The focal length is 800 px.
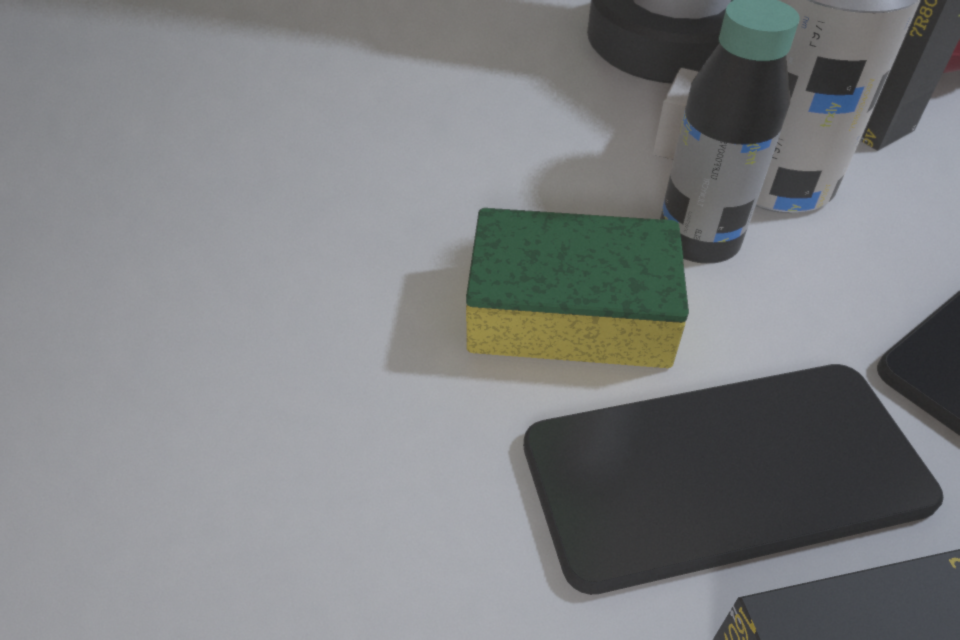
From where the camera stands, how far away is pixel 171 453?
0.332 meters

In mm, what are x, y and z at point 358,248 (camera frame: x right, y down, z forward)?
(-63, -37, 416)

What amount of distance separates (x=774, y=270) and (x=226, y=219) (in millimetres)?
290

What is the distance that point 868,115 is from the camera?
0.399 metres

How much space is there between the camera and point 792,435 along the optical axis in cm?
33.0

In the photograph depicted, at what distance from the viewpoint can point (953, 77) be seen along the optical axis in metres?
0.533

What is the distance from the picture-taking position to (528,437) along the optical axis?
32.9 centimetres

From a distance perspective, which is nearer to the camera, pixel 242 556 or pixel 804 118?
pixel 242 556

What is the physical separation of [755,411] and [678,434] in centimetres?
3.7

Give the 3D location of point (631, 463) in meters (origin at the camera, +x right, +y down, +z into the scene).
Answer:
(0.061, 0.058, 0.321)

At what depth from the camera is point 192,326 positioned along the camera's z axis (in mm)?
379

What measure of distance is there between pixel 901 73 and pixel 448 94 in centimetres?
26.4

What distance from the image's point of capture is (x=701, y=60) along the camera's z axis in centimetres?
50.8

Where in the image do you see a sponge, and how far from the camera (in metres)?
(576, 288), 0.345 metres

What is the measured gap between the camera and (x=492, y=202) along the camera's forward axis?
0.442 meters

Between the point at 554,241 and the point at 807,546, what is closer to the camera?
the point at 807,546

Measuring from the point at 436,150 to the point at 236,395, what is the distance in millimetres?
199

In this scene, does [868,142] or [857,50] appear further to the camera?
[868,142]
